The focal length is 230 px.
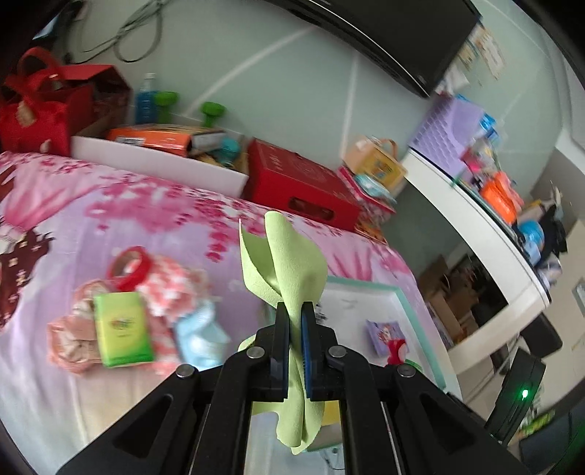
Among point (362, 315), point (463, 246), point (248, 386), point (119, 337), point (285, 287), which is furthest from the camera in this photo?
point (463, 246)

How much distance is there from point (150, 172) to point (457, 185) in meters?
0.83

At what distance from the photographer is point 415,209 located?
3.528ft

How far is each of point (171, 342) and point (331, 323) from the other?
215 millimetres

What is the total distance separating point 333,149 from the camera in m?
0.75

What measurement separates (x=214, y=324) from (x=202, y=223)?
0.604ft

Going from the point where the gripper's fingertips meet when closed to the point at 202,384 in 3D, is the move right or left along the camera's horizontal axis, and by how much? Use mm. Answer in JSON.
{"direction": "left", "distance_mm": 31}

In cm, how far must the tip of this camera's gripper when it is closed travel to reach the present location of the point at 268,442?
15.0

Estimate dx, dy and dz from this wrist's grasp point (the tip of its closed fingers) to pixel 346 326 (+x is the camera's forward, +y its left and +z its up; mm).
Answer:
(185, -83, -77)

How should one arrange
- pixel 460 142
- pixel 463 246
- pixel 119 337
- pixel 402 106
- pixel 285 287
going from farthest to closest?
pixel 463 246 → pixel 402 106 → pixel 460 142 → pixel 119 337 → pixel 285 287

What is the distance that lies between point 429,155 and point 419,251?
898 mm

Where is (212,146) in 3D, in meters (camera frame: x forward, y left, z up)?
(0.461, 0.182, 0.244)

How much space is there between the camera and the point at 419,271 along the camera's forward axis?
158.4cm

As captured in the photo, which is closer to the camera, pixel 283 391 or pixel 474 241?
pixel 283 391

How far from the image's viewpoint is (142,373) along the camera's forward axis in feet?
0.48

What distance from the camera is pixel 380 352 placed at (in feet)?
0.92

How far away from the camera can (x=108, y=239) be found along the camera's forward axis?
0.21 meters

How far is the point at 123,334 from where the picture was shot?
13.6 centimetres

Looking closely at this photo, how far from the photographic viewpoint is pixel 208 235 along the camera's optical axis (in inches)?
12.35

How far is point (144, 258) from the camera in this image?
0.19 m

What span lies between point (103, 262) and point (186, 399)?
23.5 cm

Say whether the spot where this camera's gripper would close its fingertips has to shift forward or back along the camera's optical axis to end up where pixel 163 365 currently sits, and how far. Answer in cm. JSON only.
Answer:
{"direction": "forward", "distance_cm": 2.0}

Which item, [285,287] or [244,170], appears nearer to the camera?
[285,287]

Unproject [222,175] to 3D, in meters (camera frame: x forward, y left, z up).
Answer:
(0.407, 0.133, 0.149)

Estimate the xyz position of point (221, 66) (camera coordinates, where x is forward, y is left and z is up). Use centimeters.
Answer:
(46.0, 20.0, 53.3)

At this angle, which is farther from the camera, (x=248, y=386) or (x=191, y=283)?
(x=191, y=283)

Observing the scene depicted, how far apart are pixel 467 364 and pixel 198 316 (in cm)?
69.2
